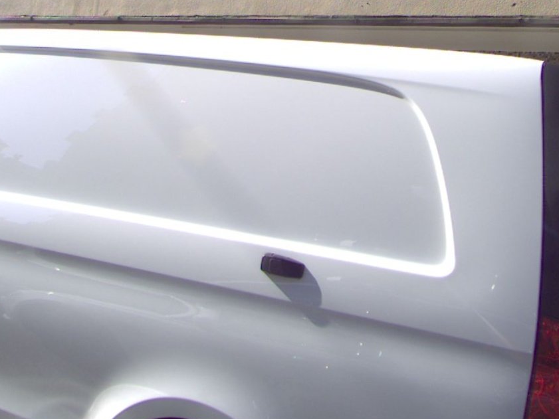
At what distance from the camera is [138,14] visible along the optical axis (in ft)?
33.2

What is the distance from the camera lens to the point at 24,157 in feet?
7.70

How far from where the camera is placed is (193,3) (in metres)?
9.58

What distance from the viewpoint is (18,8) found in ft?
38.0

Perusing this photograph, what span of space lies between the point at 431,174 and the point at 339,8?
709 cm

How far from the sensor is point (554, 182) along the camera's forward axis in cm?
151

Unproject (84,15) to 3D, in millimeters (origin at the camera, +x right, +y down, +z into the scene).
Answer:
(-3275, -3132, 10708)

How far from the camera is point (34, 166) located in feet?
7.62

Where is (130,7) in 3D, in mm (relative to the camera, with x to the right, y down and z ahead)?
(-2379, -3105, 10198)

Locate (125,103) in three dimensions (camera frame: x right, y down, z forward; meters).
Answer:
(-0.53, -0.35, 2.22)

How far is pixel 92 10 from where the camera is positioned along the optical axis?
10669 mm

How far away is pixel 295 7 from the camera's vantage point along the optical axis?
8.69m

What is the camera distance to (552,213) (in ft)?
5.05
